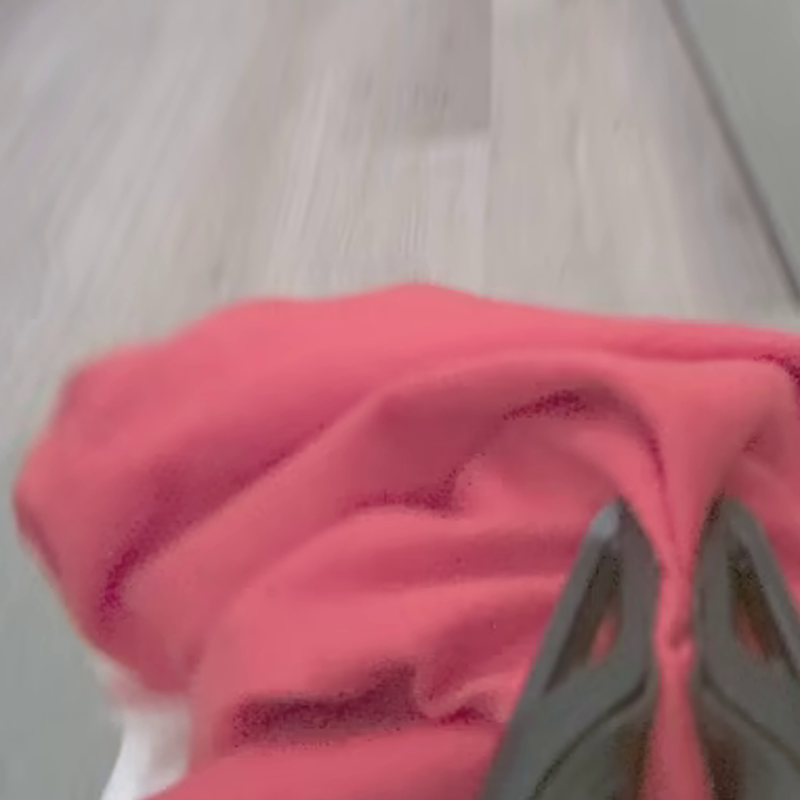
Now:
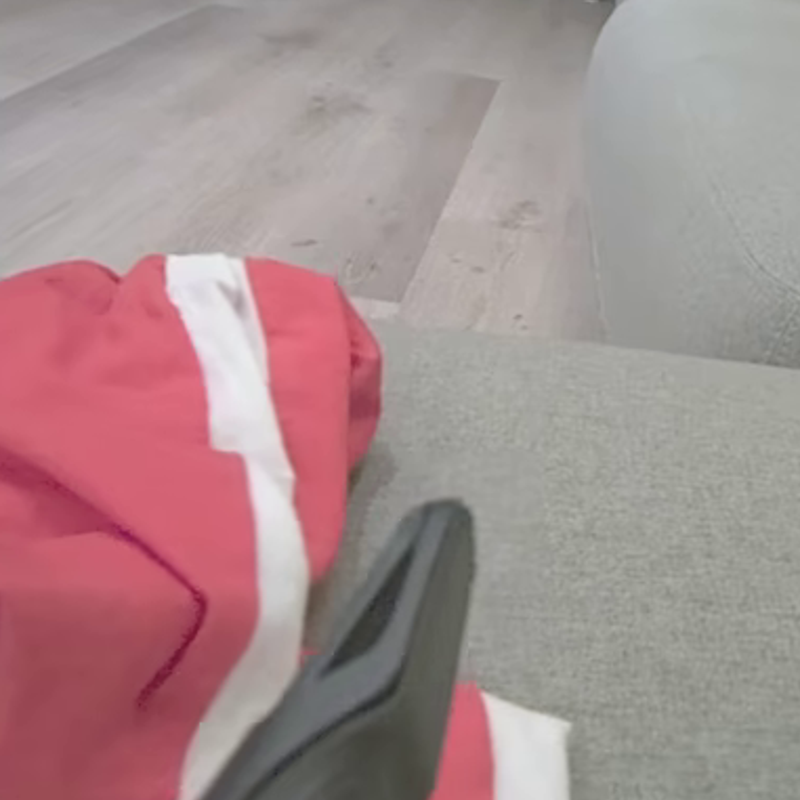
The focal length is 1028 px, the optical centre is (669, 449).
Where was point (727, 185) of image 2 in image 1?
out of view
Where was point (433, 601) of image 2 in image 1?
moved
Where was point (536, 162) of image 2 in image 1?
out of view
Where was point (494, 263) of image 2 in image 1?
[570, 54]
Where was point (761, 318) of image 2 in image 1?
out of view
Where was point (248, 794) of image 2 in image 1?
on the gripper
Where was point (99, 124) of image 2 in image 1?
out of view
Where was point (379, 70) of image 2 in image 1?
out of view
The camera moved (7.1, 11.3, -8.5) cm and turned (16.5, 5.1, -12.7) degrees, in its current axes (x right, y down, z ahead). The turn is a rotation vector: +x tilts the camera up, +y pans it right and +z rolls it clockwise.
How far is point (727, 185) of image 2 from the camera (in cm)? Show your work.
Match in image 1: out of view, so can't triangulate
Depth by eye ≈ 71.8 cm
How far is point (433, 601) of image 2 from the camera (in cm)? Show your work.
Match in image 1: it moved, so can't triangulate
Depth by eye ≈ 9.1 cm
